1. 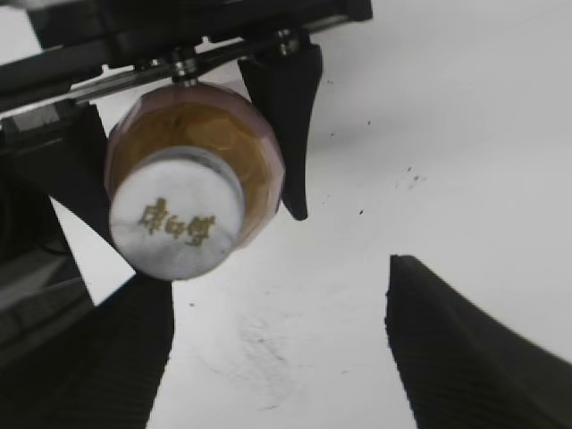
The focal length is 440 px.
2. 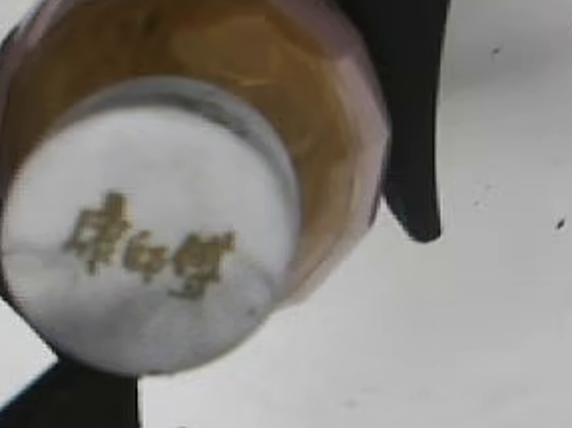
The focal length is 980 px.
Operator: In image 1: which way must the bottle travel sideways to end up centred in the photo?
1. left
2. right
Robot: 2
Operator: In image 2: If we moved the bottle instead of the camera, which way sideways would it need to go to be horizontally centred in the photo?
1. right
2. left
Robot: 1
